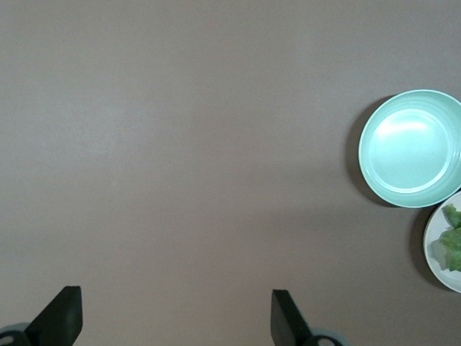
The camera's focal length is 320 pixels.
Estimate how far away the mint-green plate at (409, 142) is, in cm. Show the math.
Actual size ≈ 19.6 cm
Edges: (409, 91), (409, 206)
Size in pixels = 206 − 91 = 115 px
Distance from the camera = focal length × actual size / size in pixels = 320 × 19.6 / 115 = 54.5 cm
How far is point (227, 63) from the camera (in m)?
0.551
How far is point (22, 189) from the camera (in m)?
0.585
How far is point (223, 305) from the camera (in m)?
0.603
